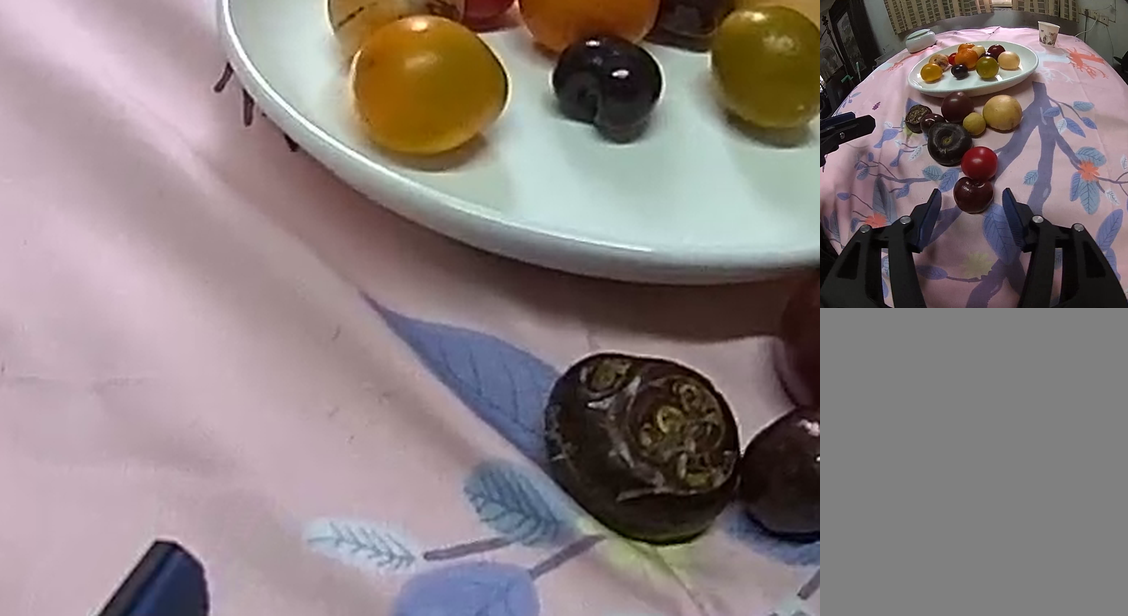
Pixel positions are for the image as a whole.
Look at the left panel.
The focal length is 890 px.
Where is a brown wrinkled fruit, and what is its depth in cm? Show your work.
Position in the image: (641, 447)
Edges: (541, 423), (735, 471)
Apparent span = sqrt((735 - 541)^2 + (471 - 423)^2) = 200 px
Physical span ≈ 4.2 cm
Depth = focal length * physical span / apparent span = 890 * 4.2 / 200 = 18.7 cm
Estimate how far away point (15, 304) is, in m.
0.206
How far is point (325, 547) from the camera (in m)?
0.174
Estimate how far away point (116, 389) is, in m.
0.193
